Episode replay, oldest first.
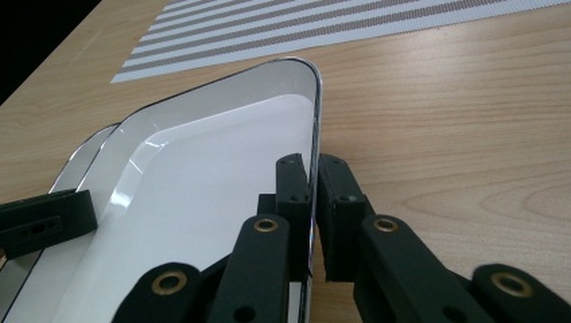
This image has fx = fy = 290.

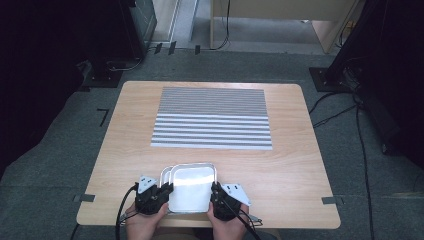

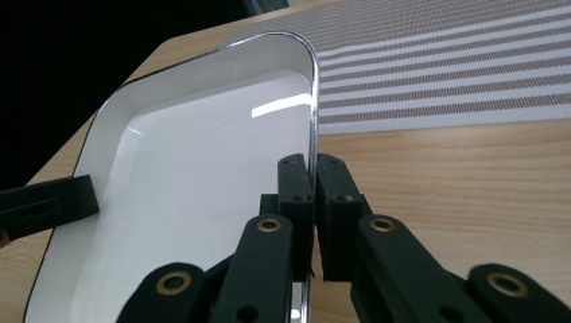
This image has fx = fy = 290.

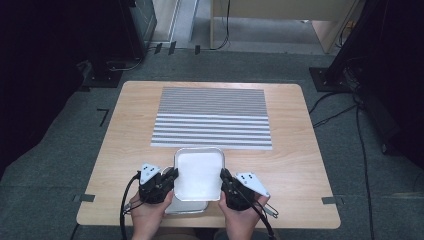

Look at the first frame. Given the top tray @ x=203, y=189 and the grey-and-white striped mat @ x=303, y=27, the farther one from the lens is the grey-and-white striped mat.
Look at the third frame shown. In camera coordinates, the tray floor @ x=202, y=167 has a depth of 16 centimetres.
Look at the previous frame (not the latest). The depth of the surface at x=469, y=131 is 22 centimetres.
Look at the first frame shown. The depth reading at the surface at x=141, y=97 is 26 centimetres.
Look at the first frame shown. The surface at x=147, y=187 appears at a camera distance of 18 centimetres.
